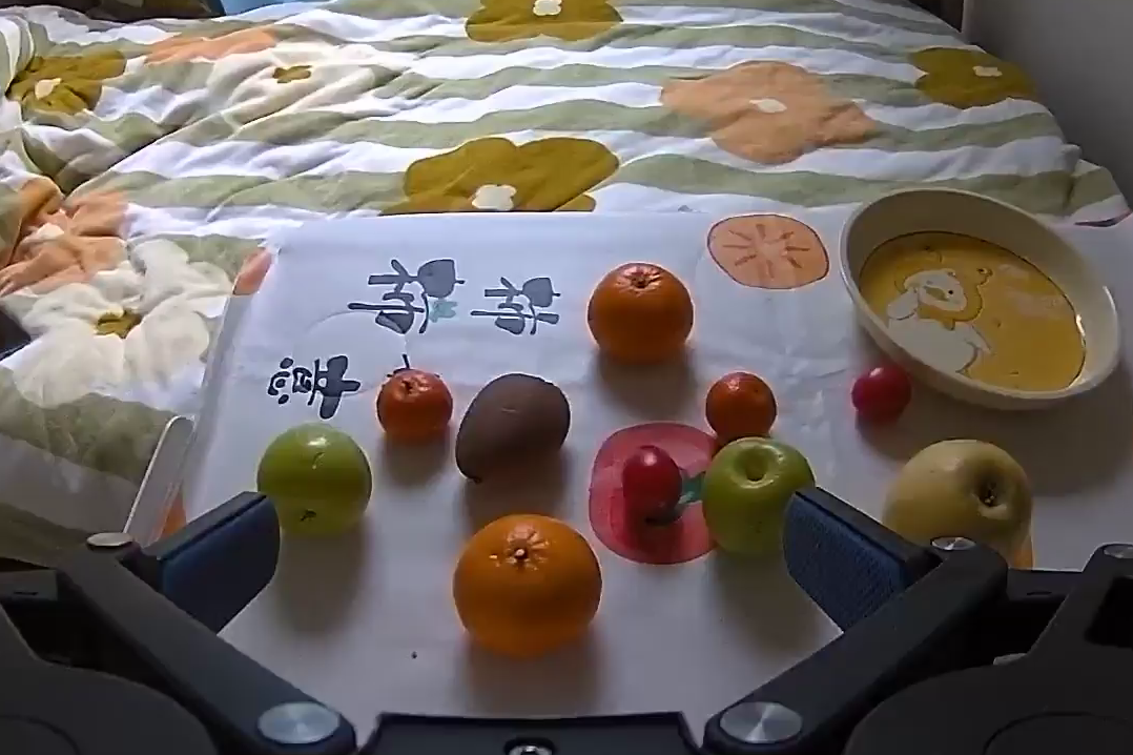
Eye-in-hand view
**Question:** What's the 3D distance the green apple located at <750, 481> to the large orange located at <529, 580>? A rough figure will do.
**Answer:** About 0.11 meters

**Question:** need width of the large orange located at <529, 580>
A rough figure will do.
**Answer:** About 0.06 meters

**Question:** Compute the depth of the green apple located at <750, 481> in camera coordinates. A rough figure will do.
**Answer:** About 0.33 meters

